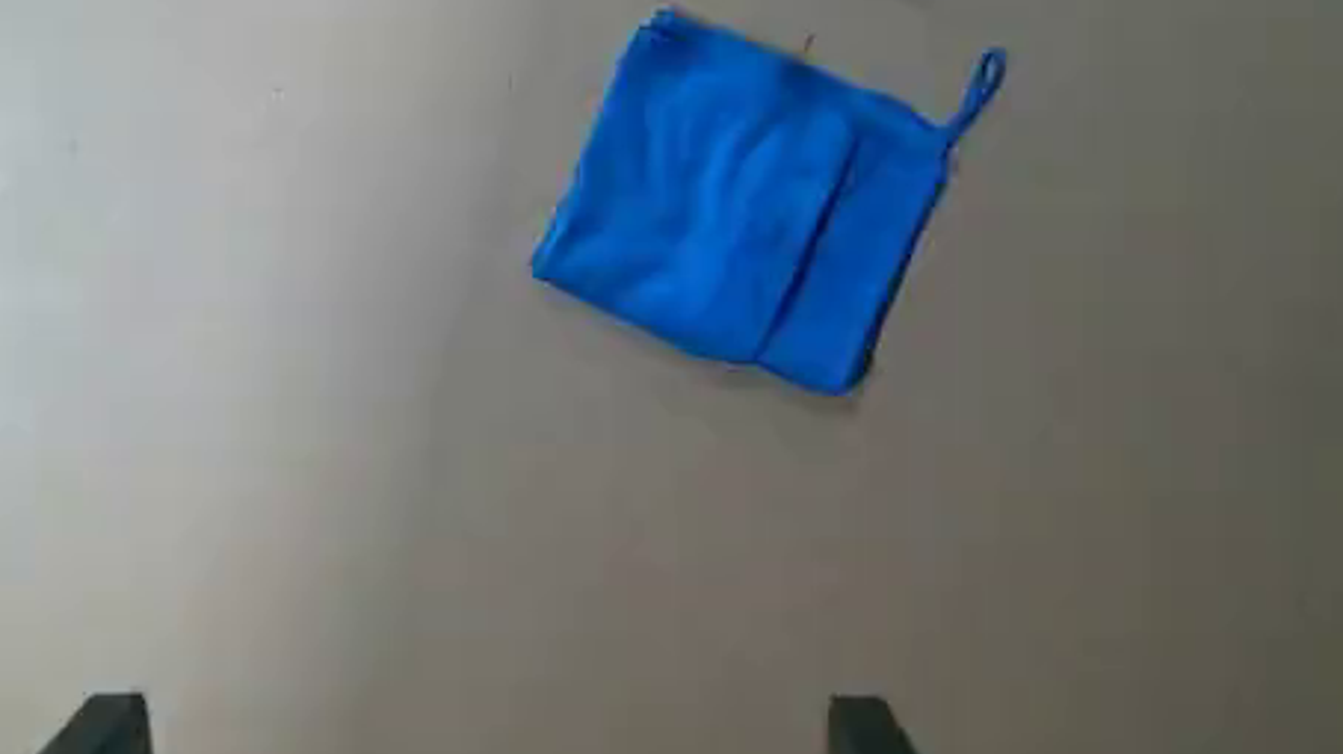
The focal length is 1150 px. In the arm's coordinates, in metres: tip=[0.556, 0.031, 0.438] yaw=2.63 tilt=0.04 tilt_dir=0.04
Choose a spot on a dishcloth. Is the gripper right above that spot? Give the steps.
Dishcloth: pixel (752, 199)
Going straight down, the gripper lands at: (574, 298)
Error right in the picture: about 0.088 m
Error up in the picture: about 0.050 m
Picture right, in the arm's axes = (cos(yaw), sin(yaw)) = (cos(2.63), sin(2.63)) = (-0.872, 0.490)
Picture up, in the arm's axes = (-sin(yaw), cos(yaw)) = (-0.490, -0.872)
Move = error right * picture right + error up * picture up = 0.088 * (-0.872, 0.490) + 0.050 * (-0.490, -0.872) = (-0.101, 0.000) m
Target = tip + move = (0.556, 0.031) + (-0.101, 0.000) = (0.455, 0.031) m
Length of the move = sqrt((-0.101)^2 + 0.000^2) = 0.101 m
Lined up (within 0.02 m)? 0.101 >= 0.02, so no
